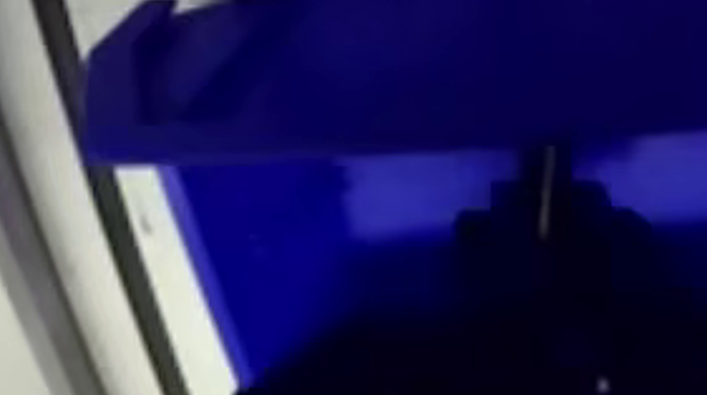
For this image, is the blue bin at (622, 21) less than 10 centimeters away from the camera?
nope
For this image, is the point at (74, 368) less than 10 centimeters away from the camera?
nope
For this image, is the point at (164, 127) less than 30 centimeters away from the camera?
yep
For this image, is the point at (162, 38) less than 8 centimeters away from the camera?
nope
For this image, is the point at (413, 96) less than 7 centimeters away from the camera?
nope
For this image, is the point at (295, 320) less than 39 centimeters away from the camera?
yep
